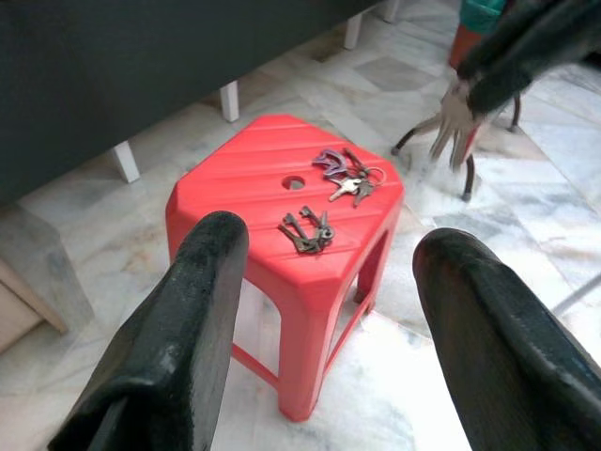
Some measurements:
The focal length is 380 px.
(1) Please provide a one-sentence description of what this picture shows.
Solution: Two dark gripper fingers extend toward a red plastic stool holding bunches of keys on a pale marble floor, while another dark gripper or gloved hand holds more keys at the upper right.
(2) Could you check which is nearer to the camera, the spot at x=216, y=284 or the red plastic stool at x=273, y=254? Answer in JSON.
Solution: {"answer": "spot at x=216, y=284"}
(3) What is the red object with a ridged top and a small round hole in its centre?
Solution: A plastic stool.
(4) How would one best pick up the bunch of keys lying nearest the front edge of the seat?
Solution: Pinch the bunch together from above.
